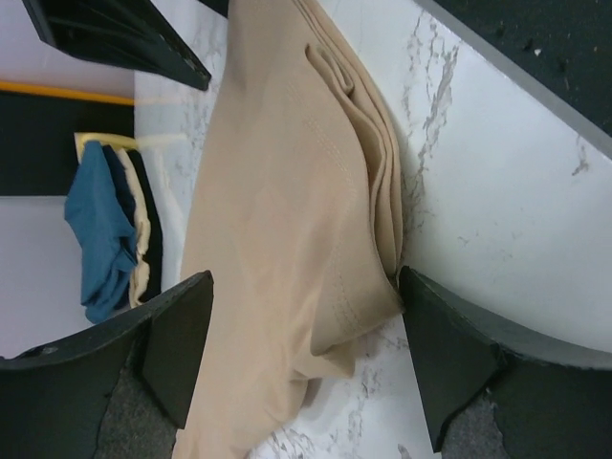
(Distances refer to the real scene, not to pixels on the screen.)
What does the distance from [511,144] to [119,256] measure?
24.13 inches

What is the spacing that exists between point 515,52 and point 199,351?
142 millimetres

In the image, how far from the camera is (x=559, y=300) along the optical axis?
103 millimetres

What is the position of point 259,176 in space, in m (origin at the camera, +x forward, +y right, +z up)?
(0.252, -0.035, 0.037)

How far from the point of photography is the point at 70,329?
664 mm

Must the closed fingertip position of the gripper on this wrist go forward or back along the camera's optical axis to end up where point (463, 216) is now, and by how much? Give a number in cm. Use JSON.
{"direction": "back", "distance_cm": 2.3}

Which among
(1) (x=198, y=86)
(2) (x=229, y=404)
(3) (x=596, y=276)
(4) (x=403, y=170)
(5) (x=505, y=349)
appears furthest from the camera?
(2) (x=229, y=404)

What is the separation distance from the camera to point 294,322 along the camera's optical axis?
8.71 inches

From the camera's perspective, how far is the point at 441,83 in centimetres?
12.7

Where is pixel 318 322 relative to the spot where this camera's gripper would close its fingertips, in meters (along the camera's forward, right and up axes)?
(0.030, 0.005, -0.025)

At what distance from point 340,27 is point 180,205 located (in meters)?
0.366

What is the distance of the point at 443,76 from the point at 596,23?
42 millimetres

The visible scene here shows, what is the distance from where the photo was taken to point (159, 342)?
96 millimetres

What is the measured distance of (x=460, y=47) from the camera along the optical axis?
0.392 feet

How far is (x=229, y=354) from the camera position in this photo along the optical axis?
1.105ft

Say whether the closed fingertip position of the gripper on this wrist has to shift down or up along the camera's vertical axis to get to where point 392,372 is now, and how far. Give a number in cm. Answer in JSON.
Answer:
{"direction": "down", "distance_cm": 4.5}

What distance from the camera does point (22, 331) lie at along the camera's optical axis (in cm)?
63.0

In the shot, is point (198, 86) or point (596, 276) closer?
point (596, 276)

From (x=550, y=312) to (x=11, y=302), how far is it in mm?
813

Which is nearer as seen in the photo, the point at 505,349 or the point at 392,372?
the point at 505,349

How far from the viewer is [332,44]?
0.553ft

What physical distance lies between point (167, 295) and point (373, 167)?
9.1 centimetres

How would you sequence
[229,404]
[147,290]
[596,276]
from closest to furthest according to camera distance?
[596,276]
[229,404]
[147,290]

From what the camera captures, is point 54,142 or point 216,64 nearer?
point 216,64

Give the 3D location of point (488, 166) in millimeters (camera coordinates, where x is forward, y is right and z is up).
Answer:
(117, 55, 20)

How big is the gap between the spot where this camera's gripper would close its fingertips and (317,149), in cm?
6.7

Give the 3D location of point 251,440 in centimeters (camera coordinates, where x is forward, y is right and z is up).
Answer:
(31.8, -5.1, -17.9)
